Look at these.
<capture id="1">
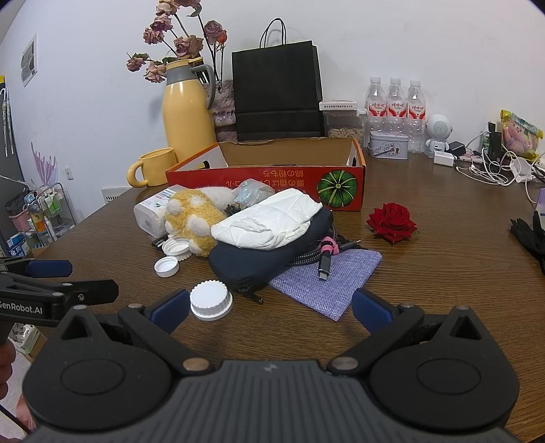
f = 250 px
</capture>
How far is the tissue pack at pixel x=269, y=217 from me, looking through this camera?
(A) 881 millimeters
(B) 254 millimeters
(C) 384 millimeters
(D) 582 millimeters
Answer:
(B)
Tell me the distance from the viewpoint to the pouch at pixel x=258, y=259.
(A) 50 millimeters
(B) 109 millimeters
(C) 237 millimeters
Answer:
(C)
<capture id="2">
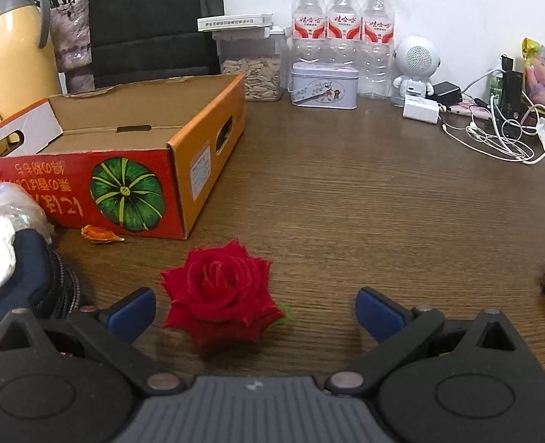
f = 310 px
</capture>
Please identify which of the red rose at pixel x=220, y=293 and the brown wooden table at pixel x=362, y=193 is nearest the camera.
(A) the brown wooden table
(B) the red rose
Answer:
(B)
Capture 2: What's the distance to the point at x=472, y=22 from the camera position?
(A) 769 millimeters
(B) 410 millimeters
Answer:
(B)
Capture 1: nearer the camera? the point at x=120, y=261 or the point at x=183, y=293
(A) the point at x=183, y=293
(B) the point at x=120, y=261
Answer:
(A)
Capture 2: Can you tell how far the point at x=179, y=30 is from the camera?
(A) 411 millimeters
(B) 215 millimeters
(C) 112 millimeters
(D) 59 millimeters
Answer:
(A)
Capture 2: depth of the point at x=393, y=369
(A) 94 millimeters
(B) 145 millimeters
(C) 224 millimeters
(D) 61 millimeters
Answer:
(D)
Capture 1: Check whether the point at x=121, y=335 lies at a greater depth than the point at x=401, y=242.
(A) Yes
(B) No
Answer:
(B)
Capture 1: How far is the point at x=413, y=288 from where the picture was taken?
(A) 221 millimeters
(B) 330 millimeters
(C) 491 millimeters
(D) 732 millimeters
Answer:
(A)
